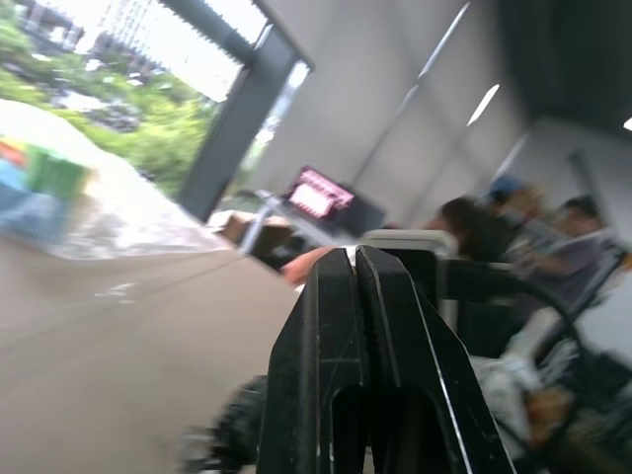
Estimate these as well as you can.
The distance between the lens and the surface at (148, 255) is 511 mm.
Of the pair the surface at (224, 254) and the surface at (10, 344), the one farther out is the surface at (224, 254).
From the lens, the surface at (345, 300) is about 69 mm away.
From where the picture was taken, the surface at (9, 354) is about 276 mm away.
